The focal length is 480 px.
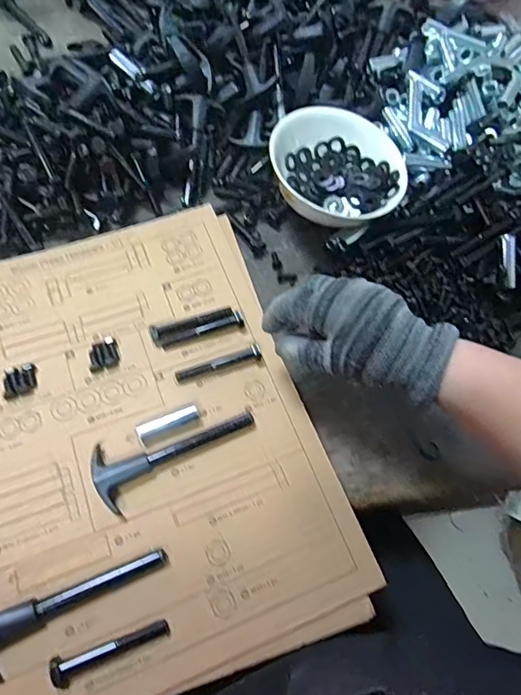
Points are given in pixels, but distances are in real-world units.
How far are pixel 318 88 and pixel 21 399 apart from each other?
0.461m

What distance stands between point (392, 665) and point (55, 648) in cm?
21.9

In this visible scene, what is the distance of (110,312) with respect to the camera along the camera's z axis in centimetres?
44.3

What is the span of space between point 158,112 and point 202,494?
15.98 inches

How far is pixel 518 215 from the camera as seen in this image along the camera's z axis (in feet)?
1.589

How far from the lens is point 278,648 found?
13.13 inches

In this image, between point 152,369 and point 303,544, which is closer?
point 303,544

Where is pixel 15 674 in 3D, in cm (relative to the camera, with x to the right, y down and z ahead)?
(-16.1, 21.4, 31.6)

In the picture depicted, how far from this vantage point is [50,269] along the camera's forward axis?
0.457m

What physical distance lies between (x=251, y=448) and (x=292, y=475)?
0.040 metres

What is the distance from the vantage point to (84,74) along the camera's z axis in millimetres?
491

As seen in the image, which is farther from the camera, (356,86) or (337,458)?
(356,86)

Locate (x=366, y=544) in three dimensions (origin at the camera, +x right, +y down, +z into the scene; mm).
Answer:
(79, 147, 361)

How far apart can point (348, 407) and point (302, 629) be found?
0.583ft

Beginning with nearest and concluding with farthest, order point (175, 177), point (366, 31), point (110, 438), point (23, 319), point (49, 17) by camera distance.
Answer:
point (110, 438) → point (23, 319) → point (175, 177) → point (366, 31) → point (49, 17)

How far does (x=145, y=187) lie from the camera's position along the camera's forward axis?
501mm

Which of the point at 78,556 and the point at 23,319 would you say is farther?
the point at 23,319

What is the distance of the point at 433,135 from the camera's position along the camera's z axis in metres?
0.508

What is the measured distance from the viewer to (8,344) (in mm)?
422

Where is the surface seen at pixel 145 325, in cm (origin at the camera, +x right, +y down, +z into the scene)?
(-10.5, -2.0, 43.9)

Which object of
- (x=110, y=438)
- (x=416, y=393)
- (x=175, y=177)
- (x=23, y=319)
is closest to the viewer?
(x=416, y=393)

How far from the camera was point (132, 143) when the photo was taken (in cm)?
48.8

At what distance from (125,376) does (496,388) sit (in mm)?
289
